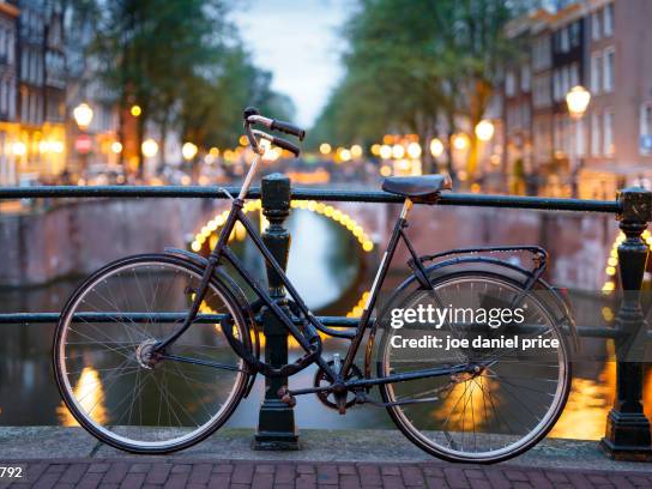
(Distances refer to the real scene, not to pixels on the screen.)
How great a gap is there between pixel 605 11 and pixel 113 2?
62.3ft

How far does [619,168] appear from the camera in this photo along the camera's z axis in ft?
124

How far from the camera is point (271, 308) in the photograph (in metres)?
4.10

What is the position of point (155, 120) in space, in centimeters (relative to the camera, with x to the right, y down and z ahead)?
(-781, -567, 4958)

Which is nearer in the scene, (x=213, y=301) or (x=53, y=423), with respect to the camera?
(x=213, y=301)

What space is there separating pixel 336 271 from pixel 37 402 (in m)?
25.9

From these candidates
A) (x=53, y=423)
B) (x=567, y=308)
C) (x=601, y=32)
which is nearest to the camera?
(x=567, y=308)

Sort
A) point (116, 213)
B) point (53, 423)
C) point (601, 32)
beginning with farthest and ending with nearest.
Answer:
point (601, 32) → point (116, 213) → point (53, 423)

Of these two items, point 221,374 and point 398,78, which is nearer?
point 221,374

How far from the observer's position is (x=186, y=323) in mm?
4091

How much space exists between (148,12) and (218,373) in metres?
36.2

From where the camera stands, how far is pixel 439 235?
36089 mm

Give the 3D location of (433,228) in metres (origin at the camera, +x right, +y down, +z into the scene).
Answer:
(3.57, -0.54, 36.27)

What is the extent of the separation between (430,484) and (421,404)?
37cm

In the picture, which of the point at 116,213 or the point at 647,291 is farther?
the point at 116,213

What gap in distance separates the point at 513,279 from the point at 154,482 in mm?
1471

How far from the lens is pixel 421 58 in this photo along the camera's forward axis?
38709mm

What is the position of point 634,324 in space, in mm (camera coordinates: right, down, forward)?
(1205, 311, 4264)

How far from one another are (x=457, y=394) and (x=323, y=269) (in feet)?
122

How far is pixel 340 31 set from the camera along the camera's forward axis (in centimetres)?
4420

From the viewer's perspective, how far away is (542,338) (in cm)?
404

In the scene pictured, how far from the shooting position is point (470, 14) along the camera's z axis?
3830cm

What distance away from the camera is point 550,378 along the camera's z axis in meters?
4.04
